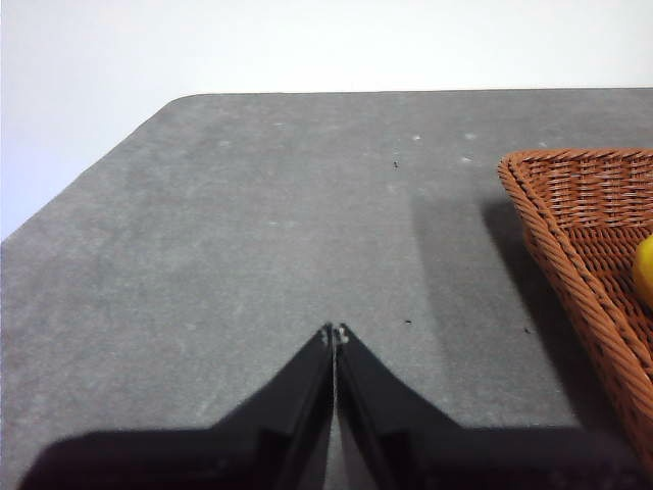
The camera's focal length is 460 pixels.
> I need the actual distance from the spot at <396, 473> to the spot at <246, 278>, not the on-screen one. Use meters. No need to be exact. Answer in JSON.
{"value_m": 0.29}
> What's the additional depth of the spot at <88, 70> compared with the spot at <153, 208>? Use meters. No need to be exact. Answer in JSON.
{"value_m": 0.28}
> How much distance lies between the spot at <375, 246> and the spot at <88, 70>, point to point? Use meters. No need to be exact. Answer in JSON.
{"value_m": 0.59}
> I want to know how far the spot at <262, 64> is from the camera. Use meters. No need to be exact. Answer in JSON.
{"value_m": 0.70}
> distance from camera to the spot at <246, 278>? Use meters. No need to be exact. Answer in JSON.
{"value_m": 0.34}
